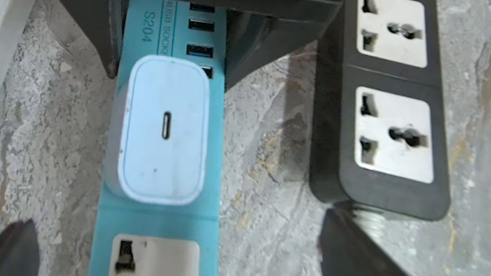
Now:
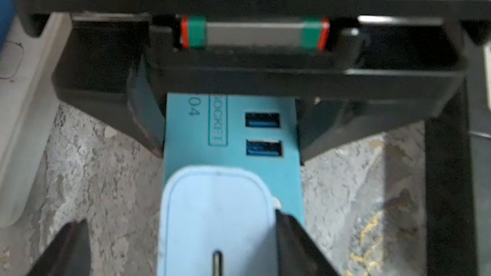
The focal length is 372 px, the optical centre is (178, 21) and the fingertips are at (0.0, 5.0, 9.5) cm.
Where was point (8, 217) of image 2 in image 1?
out of view
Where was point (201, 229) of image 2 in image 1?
[156, 97]
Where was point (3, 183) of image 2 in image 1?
out of view
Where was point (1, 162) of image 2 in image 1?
out of view
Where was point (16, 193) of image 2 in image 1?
out of view
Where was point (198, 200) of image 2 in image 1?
[156, 77]
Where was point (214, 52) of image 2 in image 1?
out of view
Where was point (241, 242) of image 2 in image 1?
[185, 108]
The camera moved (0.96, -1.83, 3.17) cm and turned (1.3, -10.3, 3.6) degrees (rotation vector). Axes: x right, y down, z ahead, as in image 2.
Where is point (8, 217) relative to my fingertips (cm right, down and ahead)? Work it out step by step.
Match in image 1: out of view, so can't triangulate
Depth by eye ≈ 15.0 cm
Right of the camera ≈ -6.9 cm
Down from the camera ≈ 7.4 cm
Offset = (right, down, depth) − fingertips = (-6.9, 7.4, 15.0) − (0.0, 5.0, 9.5) = (-6.9, 2.4, 5.5) cm
Would closing now pinch that exact spot? no
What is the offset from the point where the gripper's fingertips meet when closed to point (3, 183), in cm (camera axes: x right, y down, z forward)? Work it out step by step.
Match in image 1: out of view, so can't triangulate
Depth by eye ≈ 14.3 cm
Right of the camera ≈ -6.7 cm
Down from the camera ≈ 5.8 cm
Offset = (right, down, depth) − fingertips = (-6.7, 5.8, 14.3) − (0.0, 5.0, 9.5) = (-6.7, 0.8, 4.8) cm
Would closing now pinch that exact spot? no
